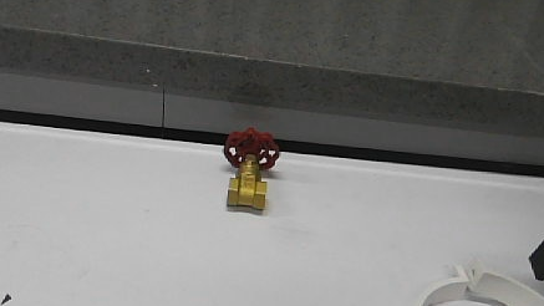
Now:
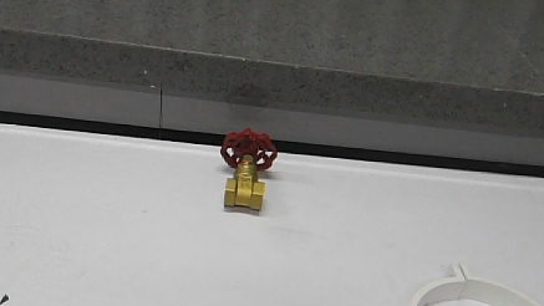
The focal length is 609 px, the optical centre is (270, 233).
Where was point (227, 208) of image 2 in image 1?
[229, 207]
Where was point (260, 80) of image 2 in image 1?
[263, 79]
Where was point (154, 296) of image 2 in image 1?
[157, 296]
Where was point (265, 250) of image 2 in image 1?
[269, 250]
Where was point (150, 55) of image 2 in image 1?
[152, 54]
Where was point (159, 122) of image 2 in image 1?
[162, 121]
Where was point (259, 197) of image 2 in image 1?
[262, 196]
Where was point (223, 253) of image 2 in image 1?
[226, 252]
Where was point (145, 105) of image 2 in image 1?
[147, 104]
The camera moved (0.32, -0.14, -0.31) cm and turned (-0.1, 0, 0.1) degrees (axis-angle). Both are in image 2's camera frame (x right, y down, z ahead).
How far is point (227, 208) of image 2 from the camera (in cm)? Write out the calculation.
In image 1: (229, 207)
Lens distortion: small
Without the rotation = (229, 207) rotated by (0.1, 0, -0.1) degrees = (229, 206)
Disparity in x = 229 - 227 = 2 px, too small to triangulate
Depth by eye ≈ 54.0 cm
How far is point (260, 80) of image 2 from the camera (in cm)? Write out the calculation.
In image 1: (263, 79)
Lens distortion: small
Without the rotation = (263, 79) rotated by (0.1, 0, -0.1) degrees = (263, 78)
Disparity in x = 263 - 260 = 3 px, too small to triangulate
Depth by eye ≈ 56.9 cm
